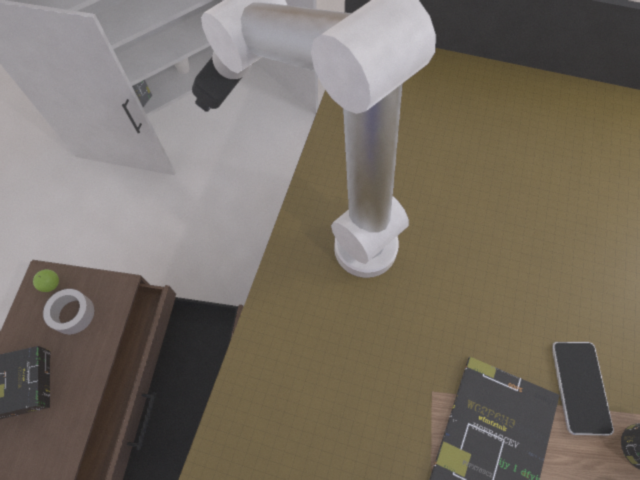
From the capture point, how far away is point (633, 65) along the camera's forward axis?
3.509 feet

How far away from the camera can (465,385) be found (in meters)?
0.83

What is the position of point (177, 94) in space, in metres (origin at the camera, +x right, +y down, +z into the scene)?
(-0.632, -0.646, 2.149)

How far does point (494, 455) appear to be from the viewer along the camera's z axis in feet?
2.59

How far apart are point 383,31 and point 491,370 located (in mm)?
611

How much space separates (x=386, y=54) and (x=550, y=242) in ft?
2.09

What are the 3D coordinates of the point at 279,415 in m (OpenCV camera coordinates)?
(-0.069, 0.300, 0.828)

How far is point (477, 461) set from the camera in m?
0.79

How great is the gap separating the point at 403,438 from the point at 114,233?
1469 mm

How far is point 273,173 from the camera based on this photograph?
1992mm

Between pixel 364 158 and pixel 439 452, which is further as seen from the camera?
pixel 439 452

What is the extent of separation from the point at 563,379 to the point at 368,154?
21.43 inches

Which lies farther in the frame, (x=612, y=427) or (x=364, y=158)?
(x=612, y=427)

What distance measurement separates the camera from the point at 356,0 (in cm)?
112.7

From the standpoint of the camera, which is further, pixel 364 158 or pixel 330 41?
pixel 364 158

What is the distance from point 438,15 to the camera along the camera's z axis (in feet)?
3.61

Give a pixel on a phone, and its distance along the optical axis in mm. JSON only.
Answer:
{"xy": [582, 389], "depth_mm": 833}

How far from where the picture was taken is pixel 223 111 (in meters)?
2.13
